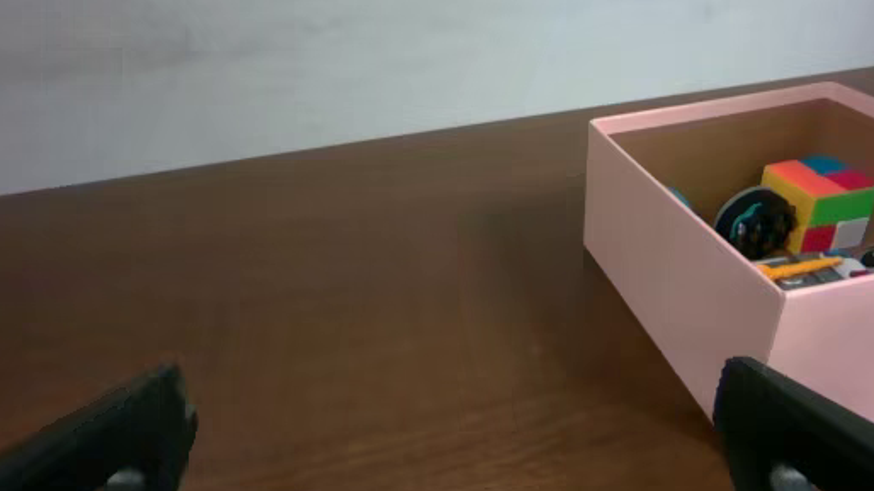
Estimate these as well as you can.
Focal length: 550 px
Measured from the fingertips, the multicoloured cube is 36.5 cm away.
